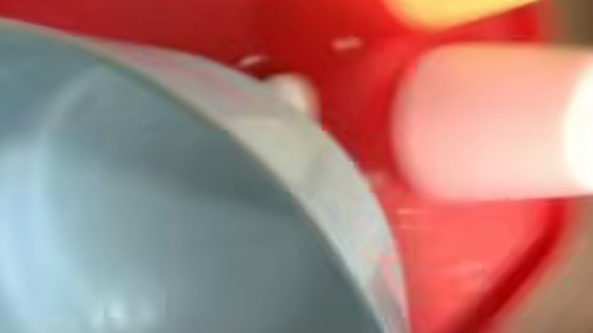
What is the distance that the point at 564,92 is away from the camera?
0.215m

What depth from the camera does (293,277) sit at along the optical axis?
13.6cm

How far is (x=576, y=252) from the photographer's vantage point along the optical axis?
0.369 metres

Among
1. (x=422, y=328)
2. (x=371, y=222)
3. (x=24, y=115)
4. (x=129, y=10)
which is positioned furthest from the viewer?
(x=422, y=328)

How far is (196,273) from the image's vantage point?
0.146m

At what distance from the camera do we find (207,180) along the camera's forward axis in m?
0.137

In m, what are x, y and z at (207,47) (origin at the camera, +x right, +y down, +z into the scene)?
(-0.029, -0.040, 0.222)

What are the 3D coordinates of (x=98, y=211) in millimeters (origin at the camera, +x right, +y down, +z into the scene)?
(-41, 10, 144)

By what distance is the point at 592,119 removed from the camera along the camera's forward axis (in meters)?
0.216

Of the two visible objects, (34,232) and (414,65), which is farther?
(414,65)

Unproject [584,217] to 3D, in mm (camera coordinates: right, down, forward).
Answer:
(181, 32, 374)

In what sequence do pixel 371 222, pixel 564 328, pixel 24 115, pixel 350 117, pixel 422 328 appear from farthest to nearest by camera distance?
pixel 564 328, pixel 422 328, pixel 350 117, pixel 24 115, pixel 371 222

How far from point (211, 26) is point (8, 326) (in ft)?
0.384

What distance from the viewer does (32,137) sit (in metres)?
0.135

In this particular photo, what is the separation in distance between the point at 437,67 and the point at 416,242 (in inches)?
3.12

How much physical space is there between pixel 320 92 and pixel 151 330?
12.6cm

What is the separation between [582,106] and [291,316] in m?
0.138

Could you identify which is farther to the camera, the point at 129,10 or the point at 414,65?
the point at 414,65

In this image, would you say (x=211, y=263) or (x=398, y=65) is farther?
(x=398, y=65)

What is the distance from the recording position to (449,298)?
29.8 cm

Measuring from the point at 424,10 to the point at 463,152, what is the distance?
64mm

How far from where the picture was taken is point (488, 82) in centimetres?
24.1

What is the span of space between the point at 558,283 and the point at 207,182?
292 mm
